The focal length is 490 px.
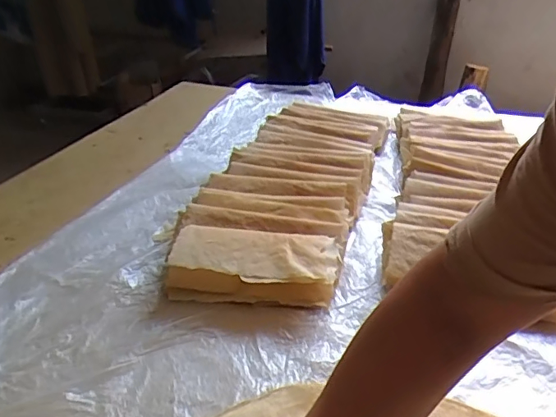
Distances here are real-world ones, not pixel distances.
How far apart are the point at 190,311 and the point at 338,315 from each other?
0.710ft

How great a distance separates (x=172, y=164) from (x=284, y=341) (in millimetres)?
604

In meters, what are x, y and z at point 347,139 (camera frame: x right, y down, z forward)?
(0.170, -0.167, 1.205)

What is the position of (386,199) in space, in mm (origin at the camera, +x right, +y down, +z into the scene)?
(228, -18, 1040)

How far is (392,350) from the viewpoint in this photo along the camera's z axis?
356 mm

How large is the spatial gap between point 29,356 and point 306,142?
74.2cm

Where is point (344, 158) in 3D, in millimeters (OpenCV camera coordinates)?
(146, -109, 1083)

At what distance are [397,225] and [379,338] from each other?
46.8 centimetres

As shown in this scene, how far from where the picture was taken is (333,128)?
1.272m

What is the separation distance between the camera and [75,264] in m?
0.808

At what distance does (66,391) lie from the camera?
0.581 metres

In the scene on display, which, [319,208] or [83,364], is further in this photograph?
[319,208]

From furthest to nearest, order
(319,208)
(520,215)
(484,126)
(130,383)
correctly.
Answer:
(484,126) > (319,208) > (130,383) > (520,215)

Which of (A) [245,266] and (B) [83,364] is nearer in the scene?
(B) [83,364]

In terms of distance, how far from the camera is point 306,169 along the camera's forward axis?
3.326ft

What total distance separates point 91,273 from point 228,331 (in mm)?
256

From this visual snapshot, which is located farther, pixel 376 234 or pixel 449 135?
pixel 449 135

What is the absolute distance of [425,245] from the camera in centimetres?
76.9

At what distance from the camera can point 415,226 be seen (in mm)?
811

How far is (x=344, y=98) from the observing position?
161.3cm

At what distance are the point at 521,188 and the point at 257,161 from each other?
0.769 meters

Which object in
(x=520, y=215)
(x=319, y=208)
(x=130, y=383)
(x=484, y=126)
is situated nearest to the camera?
(x=520, y=215)

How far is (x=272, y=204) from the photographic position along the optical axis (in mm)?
886
